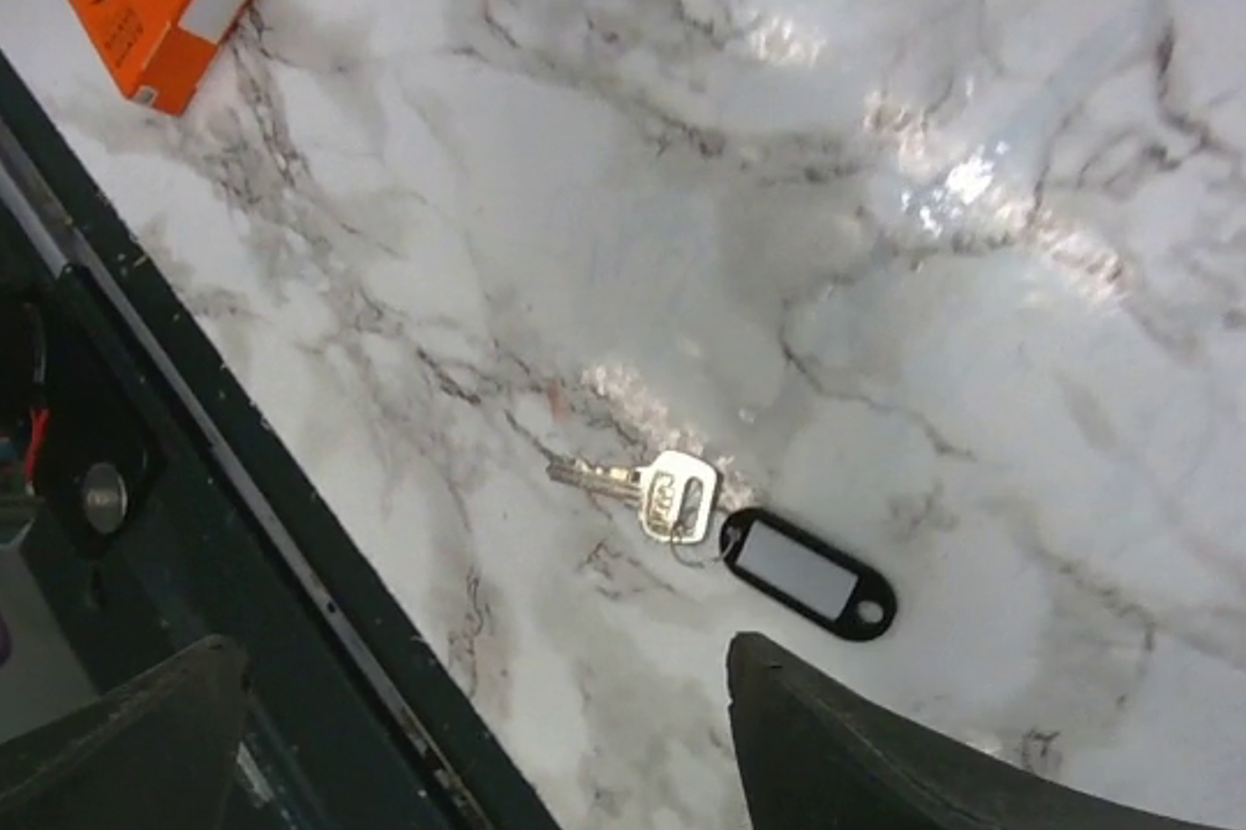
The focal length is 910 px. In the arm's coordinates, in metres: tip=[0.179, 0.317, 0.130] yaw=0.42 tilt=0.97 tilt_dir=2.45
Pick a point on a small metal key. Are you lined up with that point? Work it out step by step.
Small metal key: at (676, 516)
Going straight down, the gripper lands at: (732, 590)
Offset right in the image ≈ -0.016 m
Offset up in the image ≈ 0.020 m
Image right, in the arm's axes = (cos(yaw), sin(yaw)) = (cos(0.42), sin(0.42)) = (0.913, 0.408)
Image up, in the arm's axes = (-sin(yaw), cos(yaw)) = (-0.408, 0.913)
Move = offset right × image right + offset up × image up = -0.016 × (0.913, 0.408) + 0.020 × (-0.408, 0.913) = (-0.023, 0.012) m
New position = tip + move = (0.179, 0.317) + (-0.023, 0.012) = (0.156, 0.329) m
Distance to move = √((-0.023)² + 0.012²) = 0.026 m
Lined up (within 0.02 m)? 0.026 ≥ 0.02, so no
